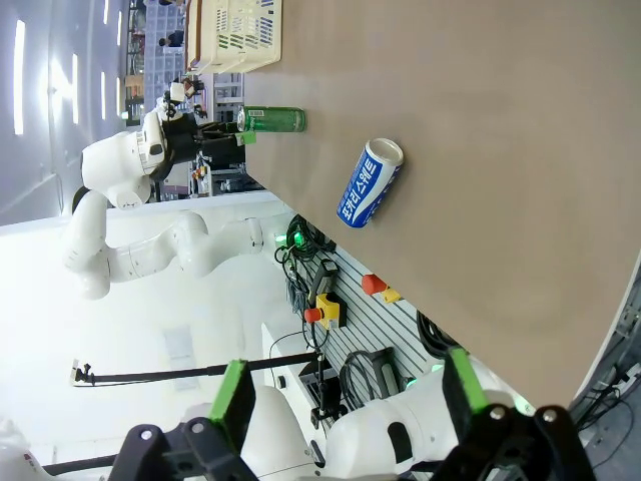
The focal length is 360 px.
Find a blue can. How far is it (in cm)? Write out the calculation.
Pixel: (370, 182)
Edges: (352, 174), (386, 191)
Span in pixels = sqrt((386 - 352)^2 + (191 - 174)^2) = 38 px
Physical span ≈ 5.2 cm
Distance from the camera = focal length * physical span / span in pixels = 360 * 5.2 / 38 = 49.3 cm
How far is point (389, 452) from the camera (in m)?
0.40
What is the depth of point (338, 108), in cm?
59.3
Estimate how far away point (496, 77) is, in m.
0.30
